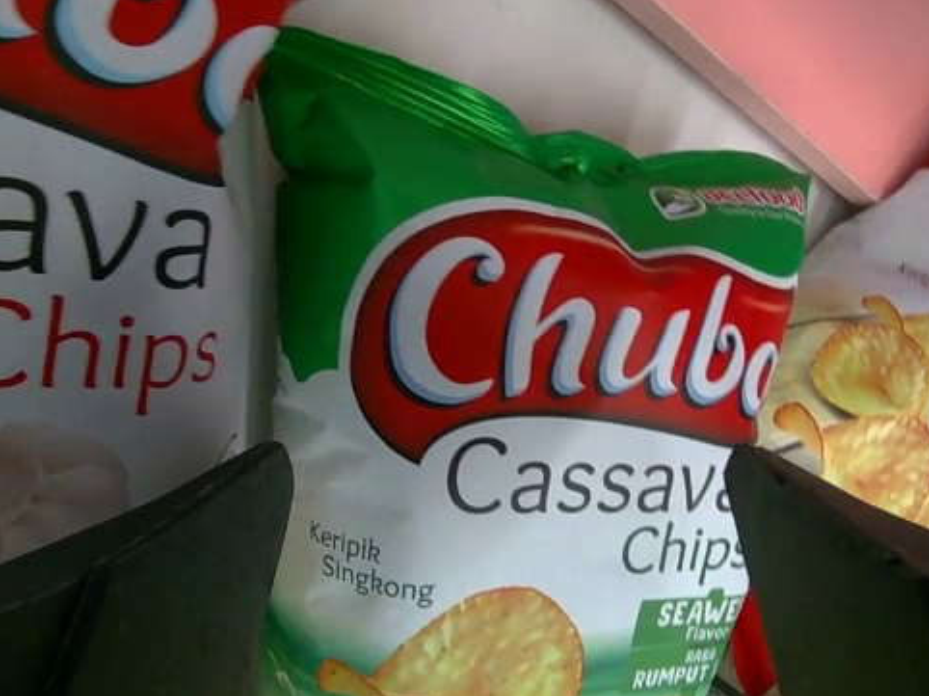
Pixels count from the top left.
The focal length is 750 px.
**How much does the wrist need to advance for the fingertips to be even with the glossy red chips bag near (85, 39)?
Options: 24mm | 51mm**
24mm

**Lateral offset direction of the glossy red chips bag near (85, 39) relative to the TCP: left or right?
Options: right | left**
left

